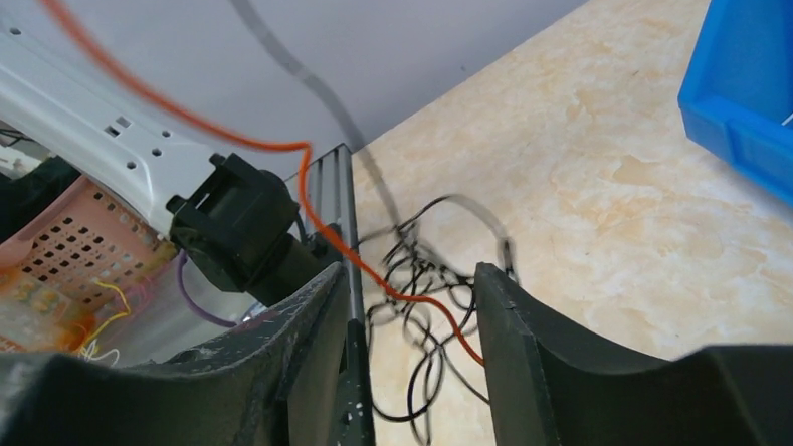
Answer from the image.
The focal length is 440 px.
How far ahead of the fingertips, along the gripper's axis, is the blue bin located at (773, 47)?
It's 145 mm.
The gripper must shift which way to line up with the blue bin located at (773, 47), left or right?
My answer: right.
